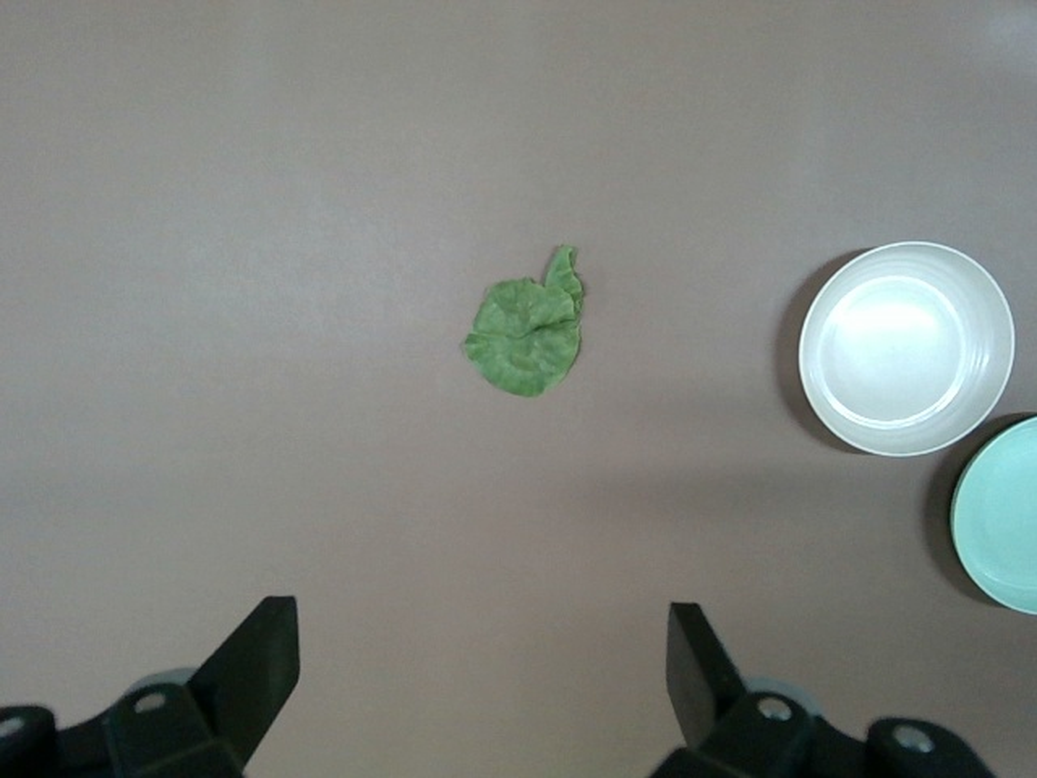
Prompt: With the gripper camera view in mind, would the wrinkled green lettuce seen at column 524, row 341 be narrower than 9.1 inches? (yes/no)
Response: Yes

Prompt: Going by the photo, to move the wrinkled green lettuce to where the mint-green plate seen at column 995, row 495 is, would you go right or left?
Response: Right

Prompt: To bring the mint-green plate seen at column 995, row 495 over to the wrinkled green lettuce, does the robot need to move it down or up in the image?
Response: Up

